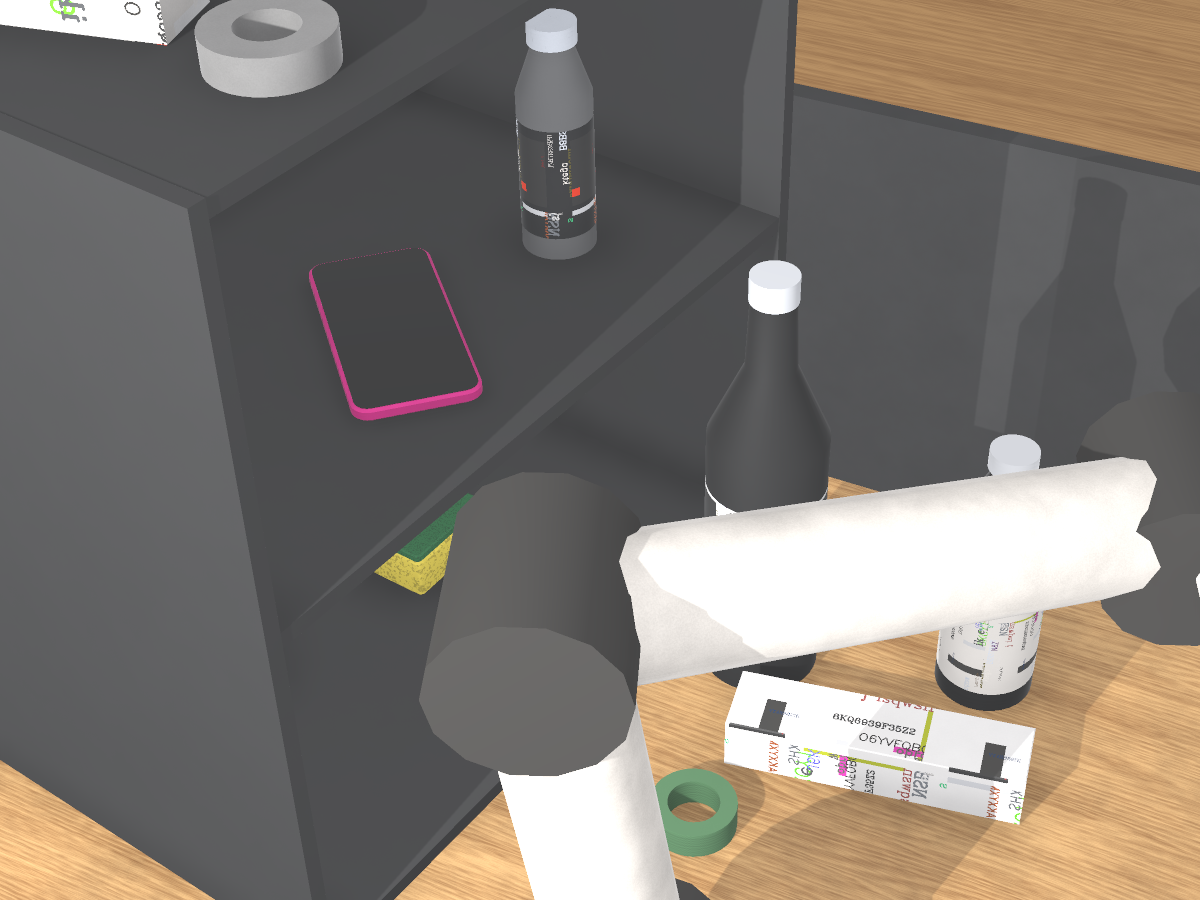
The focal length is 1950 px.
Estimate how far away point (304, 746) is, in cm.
123.2
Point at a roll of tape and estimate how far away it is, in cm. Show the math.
Location: (703, 793)
Edges: (691, 769), (709, 854)
Size in pixels = sqrt((709 - 691)^2 + (854 - 769)^2) = 87 px
Physical size: about 5.5 cm
Distance = focal length * physical size / size in pixels = 1950 * 5.5 / 87 = 123.3 cm
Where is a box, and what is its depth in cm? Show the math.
Location: (879, 746)
Edges: (727, 716), (1027, 776)
Size in pixels = sqrt((1027 - 727)^2 + (776 - 716)^2) = 306 px
Physical size: about 18.4 cm
Distance = focal length * physical size / size in pixels = 1950 * 18.4 / 306 = 117.3 cm
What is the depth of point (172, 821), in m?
1.130
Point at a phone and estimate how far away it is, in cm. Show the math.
Location: (393, 334)
Edges: (332, 352), (454, 314)
Size in pixels = sqrt((454 - 332)^2 + (352 - 314)^2) = 128 px
Physical size: about 7.6 cm
Distance = focal length * physical size / size in pixels = 1950 * 7.6 / 128 = 115.8 cm
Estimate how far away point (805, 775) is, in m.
1.212
